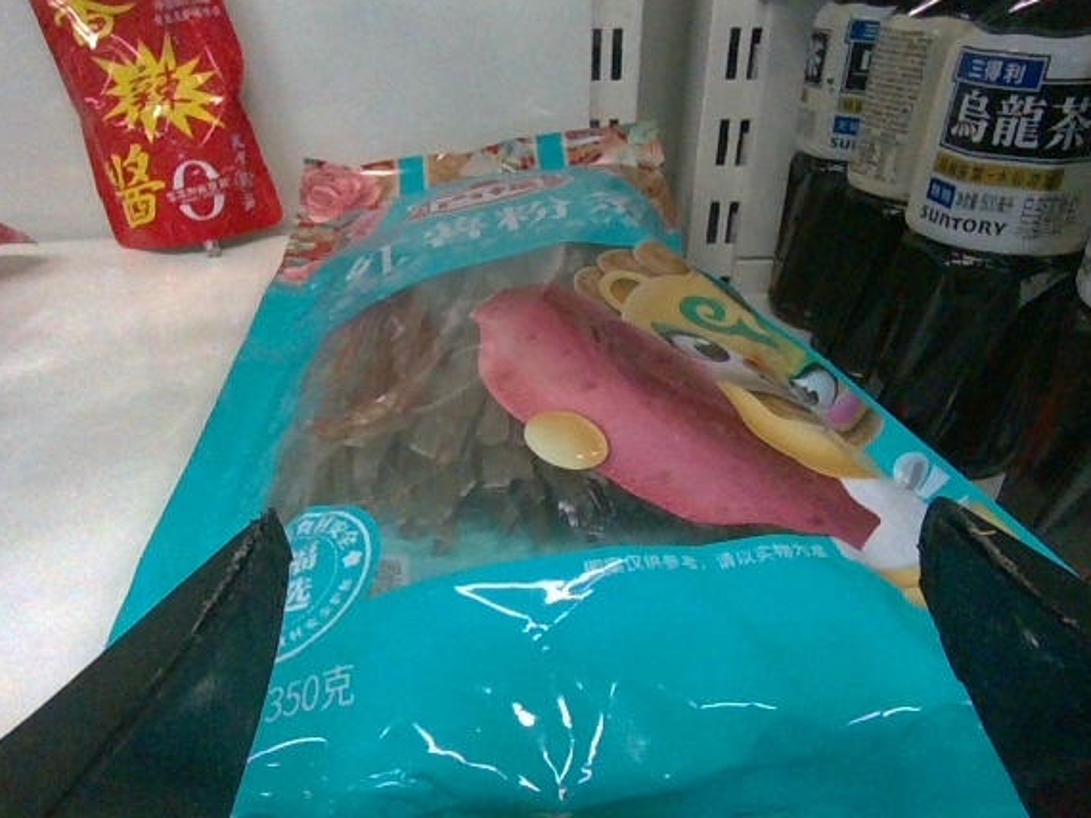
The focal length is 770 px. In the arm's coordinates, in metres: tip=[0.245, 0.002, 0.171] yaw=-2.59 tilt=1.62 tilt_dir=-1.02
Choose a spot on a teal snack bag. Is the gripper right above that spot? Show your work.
Teal snack bag: pixel (573, 533)
Going straight down, the gripper lands at: (586, 771)
Error right in the picture ≈ 0.000 m
Error up in the picture ≈ 0.048 m
Picture right, in the arm's axes = (cos(yaw), sin(yaw)) = (cos(-2.59), sin(-2.59)) = (-0.852, -0.524)
Picture up, in the arm's axes = (-sin(yaw), cos(yaw)) = (0.524, -0.852)
Move = error right · picture right + error up · picture up = 0.000 · (-0.852, -0.524) + 0.048 · (0.524, -0.852) = (0.025, -0.041) m
Target = tip + move = (0.245, 0.002) + (0.025, -0.041) = (0.270, -0.039) m
Length of the move = √(0.025² + (-0.041)²) = 0.048 m
Lined up (within 0.02 m)? 0.048 ≥ 0.02, so no
